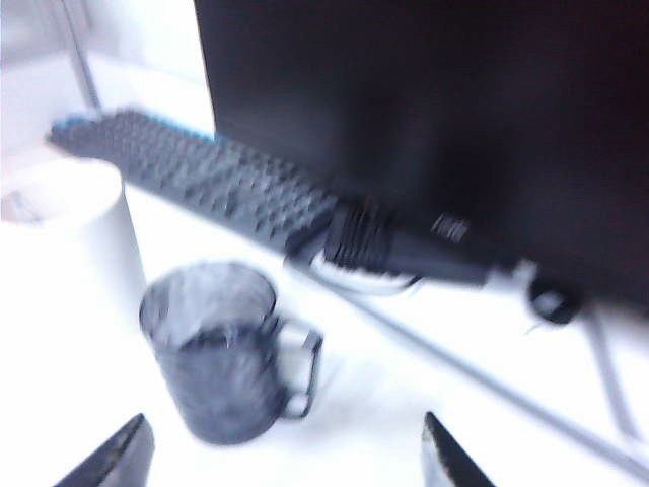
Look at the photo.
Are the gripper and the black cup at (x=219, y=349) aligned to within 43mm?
No.

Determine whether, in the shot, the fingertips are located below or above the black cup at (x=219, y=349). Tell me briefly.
The fingertips appear below the black cup at (x=219, y=349) in the shot.

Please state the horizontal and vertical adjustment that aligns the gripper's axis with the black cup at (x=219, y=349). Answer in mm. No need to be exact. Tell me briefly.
Move the gripper 49mm to the left and 87mm down.

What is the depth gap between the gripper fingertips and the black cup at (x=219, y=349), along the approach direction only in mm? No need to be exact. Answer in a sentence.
Along the gripper's pointing direction, the black cup at (x=219, y=349) lies ahead of the fingertips by 108mm.

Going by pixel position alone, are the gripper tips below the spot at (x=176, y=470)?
No.

